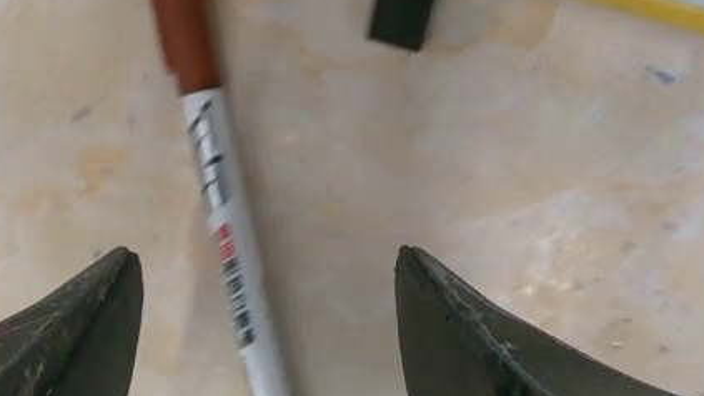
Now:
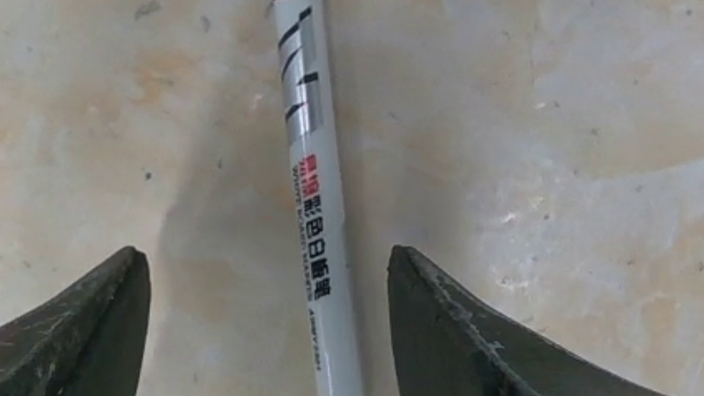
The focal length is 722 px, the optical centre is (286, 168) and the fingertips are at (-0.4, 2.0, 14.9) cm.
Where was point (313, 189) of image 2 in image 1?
[230, 252]
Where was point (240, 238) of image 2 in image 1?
[178, 300]
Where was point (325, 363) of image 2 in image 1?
out of view
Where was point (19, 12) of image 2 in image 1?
out of view
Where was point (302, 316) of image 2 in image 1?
[235, 363]
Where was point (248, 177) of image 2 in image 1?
[180, 247]
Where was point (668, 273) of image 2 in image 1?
[551, 294]
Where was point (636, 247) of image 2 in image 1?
[520, 273]
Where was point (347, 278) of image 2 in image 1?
[269, 326]
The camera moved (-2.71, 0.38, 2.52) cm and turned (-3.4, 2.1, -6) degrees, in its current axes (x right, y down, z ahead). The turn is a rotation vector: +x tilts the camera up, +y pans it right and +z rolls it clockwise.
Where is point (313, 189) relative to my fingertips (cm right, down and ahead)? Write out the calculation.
Same point in image 1: (230, 252)
Lens distortion: small
With the camera's turn undone = (230, 252) rotated by (3.4, -2.1, 6) degrees = (197, 201)
Parallax in x = 197 − 313 = -116 px
Pixels from centre = 197 − 286 = -89 px
Depth = (focal length × move right − pixels from centre × move ahead) ÷ parallax = (722 × (-2.71) − (-89) × 2.52) ÷ (-116) = (-1956.62 − (-224.28)) ÷ (-116) = -1732.34 ÷ (-116) = 14.9 cm
Right of the camera = (x − centre x) × depth ÷ focal length = (313 − 286) × 14.9 ÷ 722 = 0.6 cm
Down from the camera = (y − centre y) × depth ÷ focal length = (189 − 168) × 14.9 ÷ 722 = 0.4 cm
From the fingertips = (right, down, depth) − fingertips = (0.6, 0.4, 14.9) − (-0.4, 2.0, 14.9) = (1.0, -1.6, 0.0) cm
Between the fingers? maybe
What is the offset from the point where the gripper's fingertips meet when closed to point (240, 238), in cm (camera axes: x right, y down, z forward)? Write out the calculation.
Same point in image 1: (178, 300)
Lens distortion: small
With the camera's turn undone = (178, 300) rotated by (3.4, -2.1, 6) degrees = (141, 244)
Parallax in x = 141 − 240 = -99 px
Pixels from centre = 141 − 286 = -145 px
Depth = (focal length × move right − pixels from centre × move ahead) ÷ parallax = (722 × (-2.71) − (-145) × 2.52) ÷ (-99) = (-1956.62 − (-365.4)) ÷ (-99) = -1591.22 ÷ (-99) = 16.1 cm
Right of the camera = (x − centre x) × depth ÷ focal length = (240 − 286) × 16.1 ÷ 722 = -1.0 cm
Down from the camera = (y − centre y) × depth ÷ focal length = (238 − 168) × 16.1 ÷ 722 = 1.6 cm
From the fingertips = (right, down, depth) − fingertips = (-1.0, 1.6, 16.1) − (-0.4, 2.0, 14.9) = (-0.6, -0.4, 1.2) cm
Between the fingers? maybe
